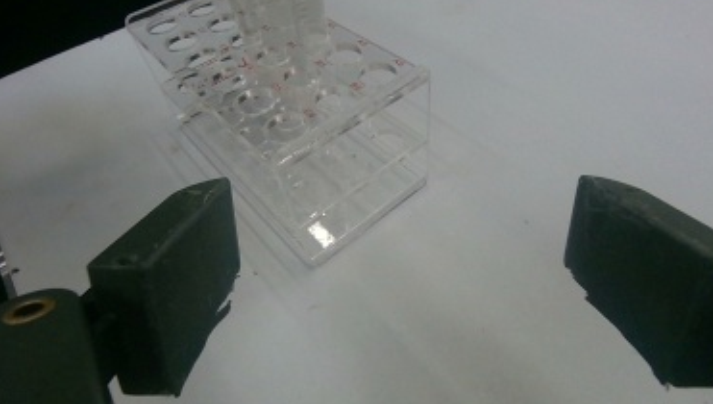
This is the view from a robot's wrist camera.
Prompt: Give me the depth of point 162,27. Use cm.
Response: Close to 22.7 cm.

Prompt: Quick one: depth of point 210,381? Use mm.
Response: That's 176 mm.

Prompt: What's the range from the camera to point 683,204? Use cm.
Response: 20.3 cm or so.

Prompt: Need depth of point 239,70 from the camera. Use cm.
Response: Looks like 19.8 cm.

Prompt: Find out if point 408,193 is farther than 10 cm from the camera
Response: yes

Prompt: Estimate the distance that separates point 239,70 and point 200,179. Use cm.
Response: They're about 7.9 cm apart.

